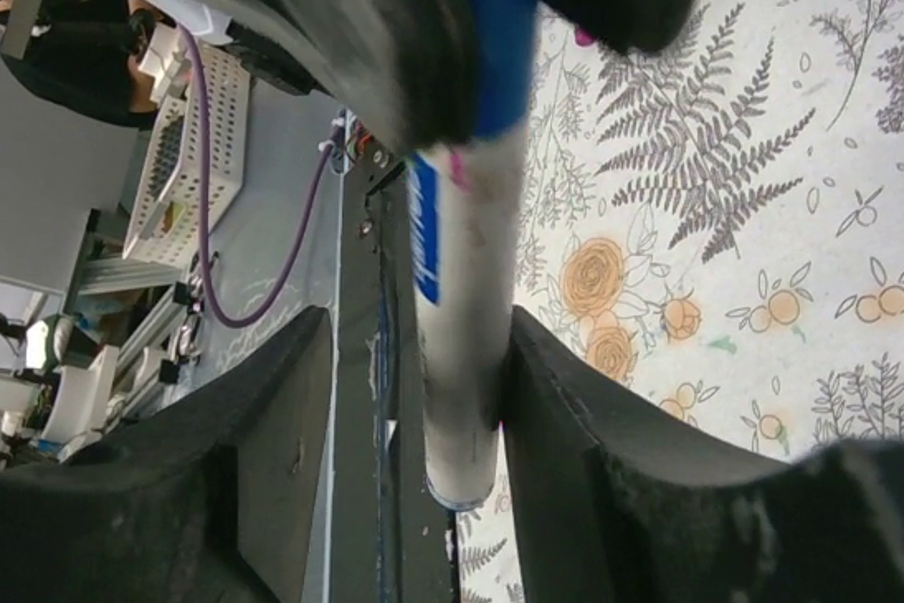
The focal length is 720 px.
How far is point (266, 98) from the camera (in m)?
0.917
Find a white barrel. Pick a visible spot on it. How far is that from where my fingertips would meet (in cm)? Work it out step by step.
Where the fingertips would meet: pixel (412, 317), depth ≈ 14.9 cm
White barrel: pixel (470, 304), depth ≈ 10.2 cm
Forward = object depth - fingertip depth = 10.2 - 14.9 = -4.7 cm
Right of the fingertips ≈ 0.8 cm
Down from the fingertips ≈ -0.8 cm
Straight-line distance = √(forward² + right² + down²) = √((-4.7)² + 0.8² + (-0.8)²) = 4.8 cm
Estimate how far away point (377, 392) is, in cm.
46.4
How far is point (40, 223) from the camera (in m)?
2.297
